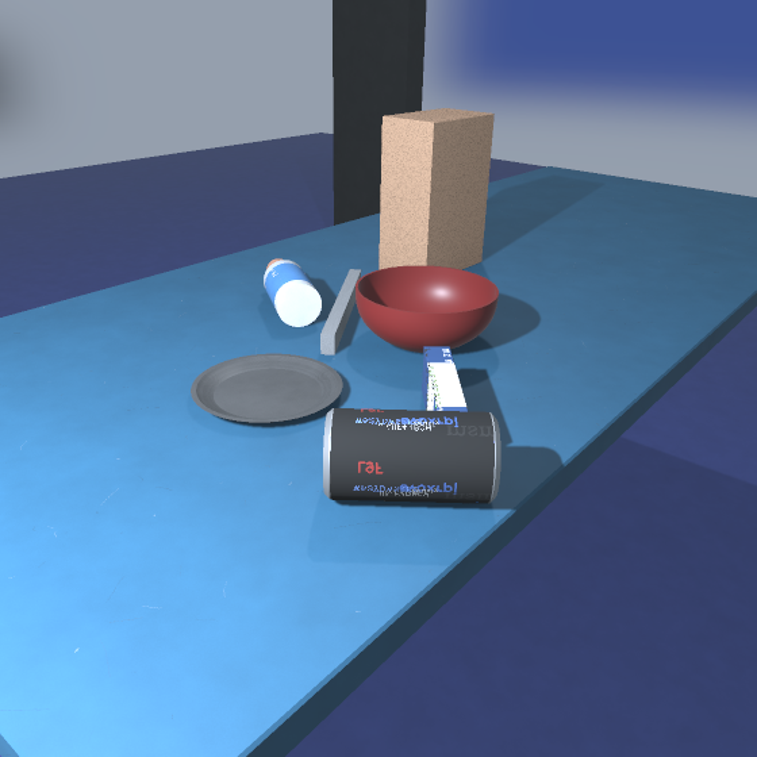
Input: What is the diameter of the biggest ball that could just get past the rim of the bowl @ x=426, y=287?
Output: 15 cm.
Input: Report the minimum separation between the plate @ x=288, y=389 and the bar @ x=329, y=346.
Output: 3 cm.
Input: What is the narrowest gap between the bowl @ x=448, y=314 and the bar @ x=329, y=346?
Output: 2 cm.
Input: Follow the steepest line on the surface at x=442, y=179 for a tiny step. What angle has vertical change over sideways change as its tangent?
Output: 90 degrees.
